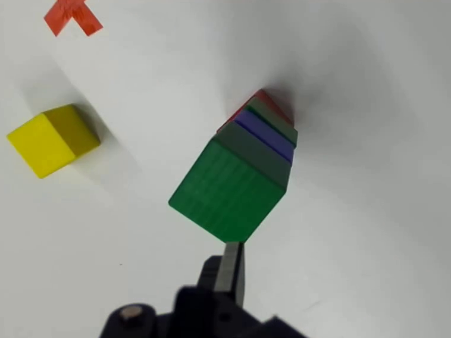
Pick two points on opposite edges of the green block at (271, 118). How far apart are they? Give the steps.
Real size ~ 4.9 cm
Edges: (249, 101), (297, 138)
Size in the image = sqrt((297 - 249)**2 + (138 - 101)**2) = 61 px
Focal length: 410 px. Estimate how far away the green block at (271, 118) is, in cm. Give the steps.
Depth = focal length * real size / size in the image = 410 * 4.9 / 61 = 32.9 cm
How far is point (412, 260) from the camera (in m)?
0.458
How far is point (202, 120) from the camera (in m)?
0.415
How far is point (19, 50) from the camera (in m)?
0.404
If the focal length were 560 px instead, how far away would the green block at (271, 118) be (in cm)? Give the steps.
Depth = focal length * real size / size in the image = 560 * 4.9 / 61 = 45.0 cm
